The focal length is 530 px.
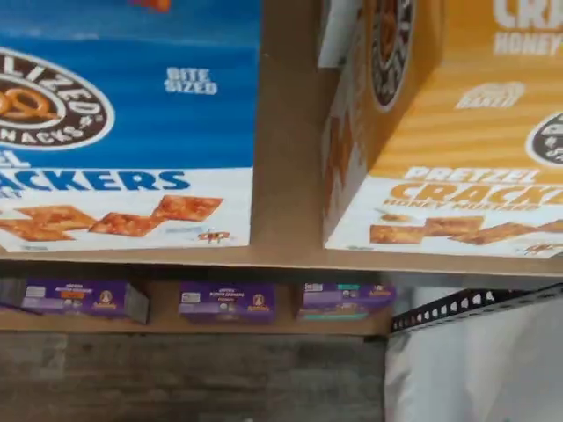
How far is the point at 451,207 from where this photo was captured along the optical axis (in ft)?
0.768

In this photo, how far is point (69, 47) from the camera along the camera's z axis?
0.418 ft

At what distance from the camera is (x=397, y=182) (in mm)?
205

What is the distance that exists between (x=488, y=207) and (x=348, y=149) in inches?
2.60

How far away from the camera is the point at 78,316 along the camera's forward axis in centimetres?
79.9

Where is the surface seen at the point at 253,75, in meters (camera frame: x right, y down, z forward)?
(-0.009, -0.038, 0.138)

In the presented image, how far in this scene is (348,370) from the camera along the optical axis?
1020 millimetres

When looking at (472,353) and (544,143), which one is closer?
(544,143)

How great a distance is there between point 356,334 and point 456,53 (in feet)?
2.972

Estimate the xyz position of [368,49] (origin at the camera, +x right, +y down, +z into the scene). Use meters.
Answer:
(0.030, -0.064, 0.201)

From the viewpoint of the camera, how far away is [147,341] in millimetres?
1009

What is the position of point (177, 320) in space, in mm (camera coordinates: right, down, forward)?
(-201, 179, 954)

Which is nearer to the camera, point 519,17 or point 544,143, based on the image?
point 519,17

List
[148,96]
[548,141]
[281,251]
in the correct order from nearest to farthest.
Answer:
1. [148,96]
2. [548,141]
3. [281,251]

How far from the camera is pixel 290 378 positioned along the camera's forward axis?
1.009 m

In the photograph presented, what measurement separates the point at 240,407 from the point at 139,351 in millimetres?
217

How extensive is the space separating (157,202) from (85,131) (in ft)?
0.223

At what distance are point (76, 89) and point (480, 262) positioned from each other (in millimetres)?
264

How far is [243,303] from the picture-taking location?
0.767m

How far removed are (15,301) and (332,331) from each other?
1.753 ft

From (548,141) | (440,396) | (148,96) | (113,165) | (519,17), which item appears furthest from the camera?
(440,396)

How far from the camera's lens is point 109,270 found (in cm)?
34.7

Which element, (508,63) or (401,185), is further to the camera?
(401,185)
